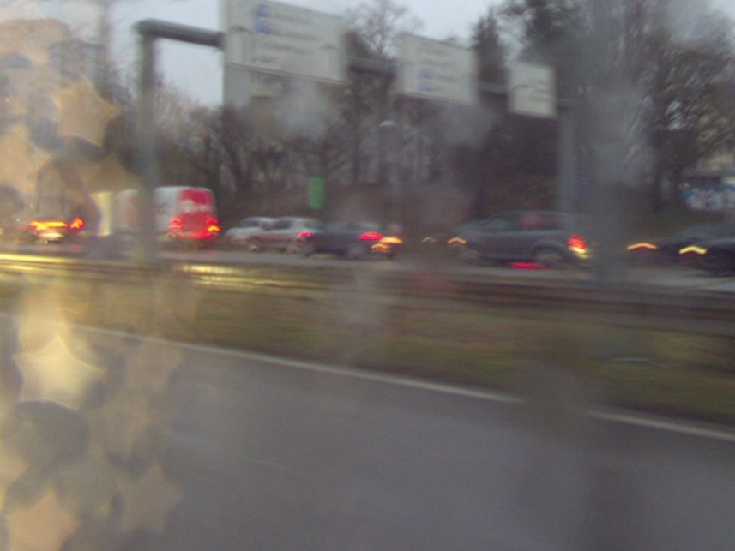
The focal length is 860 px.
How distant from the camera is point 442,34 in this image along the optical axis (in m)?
27.7

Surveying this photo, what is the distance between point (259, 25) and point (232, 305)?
12.6 meters

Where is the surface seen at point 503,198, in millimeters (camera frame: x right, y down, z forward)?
(7199, -3923, 44457)

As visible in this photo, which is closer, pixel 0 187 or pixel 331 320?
pixel 331 320

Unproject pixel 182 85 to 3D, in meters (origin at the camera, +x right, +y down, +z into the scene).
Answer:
(-4.98, -5.00, 23.03)

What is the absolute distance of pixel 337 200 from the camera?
175 ft

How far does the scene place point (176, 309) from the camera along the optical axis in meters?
12.0

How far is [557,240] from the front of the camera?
22874 millimetres

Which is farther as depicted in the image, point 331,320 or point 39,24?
point 39,24

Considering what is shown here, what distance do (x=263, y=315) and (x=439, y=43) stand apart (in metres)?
19.4

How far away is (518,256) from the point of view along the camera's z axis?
23723mm

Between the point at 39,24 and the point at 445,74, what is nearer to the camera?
the point at 39,24

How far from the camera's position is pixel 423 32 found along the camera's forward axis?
2803 cm

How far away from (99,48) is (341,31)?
818cm

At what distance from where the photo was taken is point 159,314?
11249 millimetres

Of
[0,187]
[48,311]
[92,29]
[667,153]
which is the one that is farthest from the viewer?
[667,153]

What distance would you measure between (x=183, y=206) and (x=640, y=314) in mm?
30297

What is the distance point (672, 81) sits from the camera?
44522mm

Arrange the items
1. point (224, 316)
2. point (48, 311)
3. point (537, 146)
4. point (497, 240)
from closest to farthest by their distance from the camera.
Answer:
point (224, 316) < point (48, 311) < point (497, 240) < point (537, 146)

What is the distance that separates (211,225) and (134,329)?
85.9 ft

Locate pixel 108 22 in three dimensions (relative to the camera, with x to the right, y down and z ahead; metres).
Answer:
(-5.77, -5.49, 19.00)

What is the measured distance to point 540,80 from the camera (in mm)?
33056

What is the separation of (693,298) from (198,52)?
18566 millimetres
